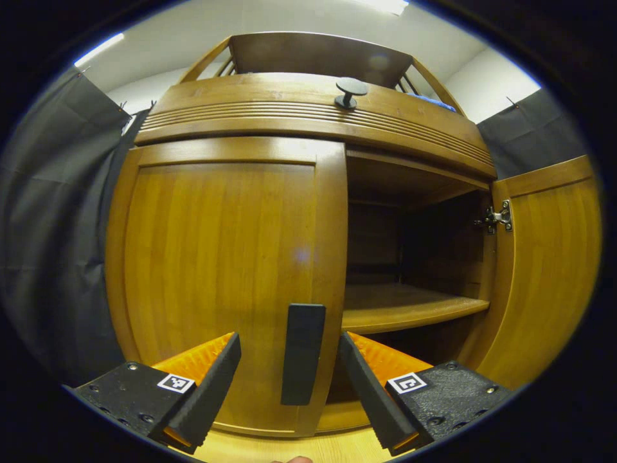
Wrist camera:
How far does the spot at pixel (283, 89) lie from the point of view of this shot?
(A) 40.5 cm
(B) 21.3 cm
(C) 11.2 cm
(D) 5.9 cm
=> B
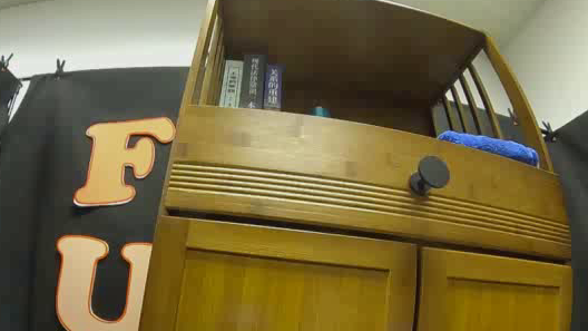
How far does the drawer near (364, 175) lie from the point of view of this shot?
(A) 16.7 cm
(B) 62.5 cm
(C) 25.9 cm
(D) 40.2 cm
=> D
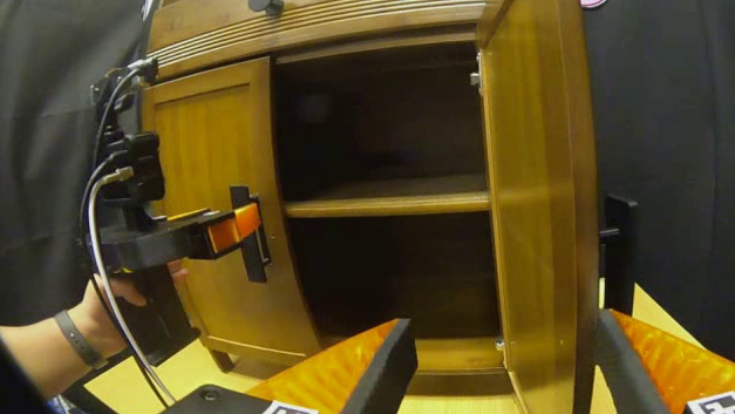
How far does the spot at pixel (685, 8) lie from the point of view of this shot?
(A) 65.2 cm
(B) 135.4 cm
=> A
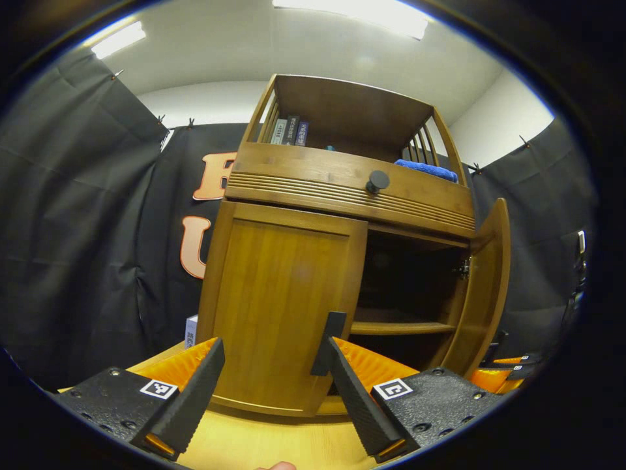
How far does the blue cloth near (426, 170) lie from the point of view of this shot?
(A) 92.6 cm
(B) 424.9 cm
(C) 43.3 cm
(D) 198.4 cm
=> C
